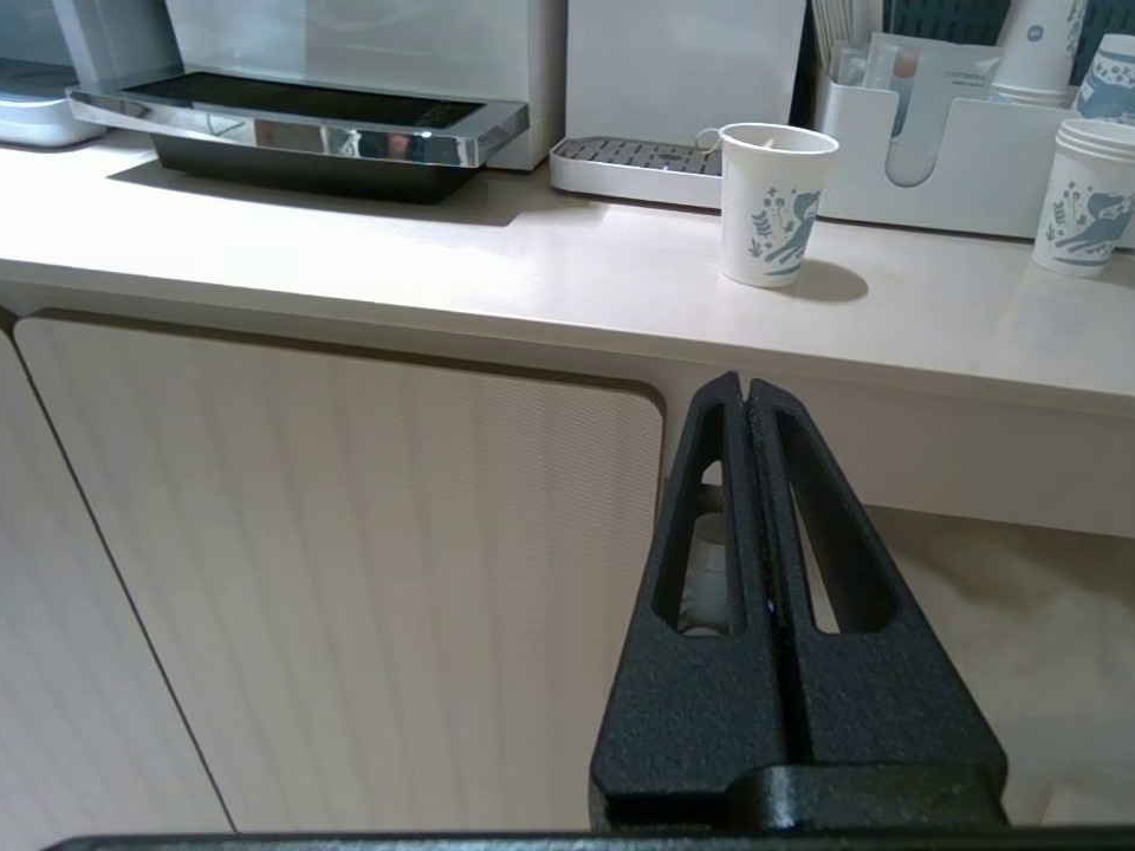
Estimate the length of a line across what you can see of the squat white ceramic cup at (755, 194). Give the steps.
Physical size ≈ 10.6 cm
Endpoints: (734, 279), (773, 124)
Size in the image = √((773 − 734)² + (279 − 124)²) = 160 px
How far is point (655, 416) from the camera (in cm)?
46.1
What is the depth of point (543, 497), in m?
0.504
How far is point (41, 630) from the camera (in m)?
0.644
